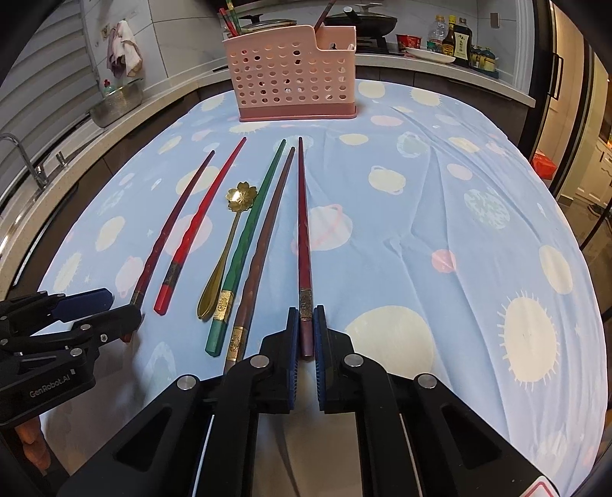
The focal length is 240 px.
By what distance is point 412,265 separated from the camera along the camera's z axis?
140 mm

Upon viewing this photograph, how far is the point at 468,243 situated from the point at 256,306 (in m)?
0.15

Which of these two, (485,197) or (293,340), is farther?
(485,197)

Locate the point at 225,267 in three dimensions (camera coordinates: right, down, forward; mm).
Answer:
(-56, 7, 155)

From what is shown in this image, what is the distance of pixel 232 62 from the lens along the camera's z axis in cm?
24.6

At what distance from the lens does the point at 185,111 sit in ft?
2.20

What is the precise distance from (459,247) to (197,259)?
18.9 cm

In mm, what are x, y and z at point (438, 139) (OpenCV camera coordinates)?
(170, -152, 245)

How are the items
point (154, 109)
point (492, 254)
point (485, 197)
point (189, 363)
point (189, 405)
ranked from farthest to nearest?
point (154, 109) → point (485, 197) → point (492, 254) → point (189, 363) → point (189, 405)

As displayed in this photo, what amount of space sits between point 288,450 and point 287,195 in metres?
0.18

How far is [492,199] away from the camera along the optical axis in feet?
0.56

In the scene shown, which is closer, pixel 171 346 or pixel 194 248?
pixel 171 346

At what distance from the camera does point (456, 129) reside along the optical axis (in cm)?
26.9

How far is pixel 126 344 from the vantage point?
122 mm

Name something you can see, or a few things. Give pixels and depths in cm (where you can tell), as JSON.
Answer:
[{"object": "tap", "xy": [23, 157]}, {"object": "gold flower-headed spoon", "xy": [230, 245], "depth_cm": 16.6}, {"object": "tablecloth", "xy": [440, 229], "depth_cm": 15.5}, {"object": "pink perforated utensil holder", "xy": [295, 77], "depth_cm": 25.4}]

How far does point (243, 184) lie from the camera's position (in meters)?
0.19

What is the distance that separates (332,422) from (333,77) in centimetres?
35.7

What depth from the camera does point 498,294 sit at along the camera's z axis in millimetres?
119
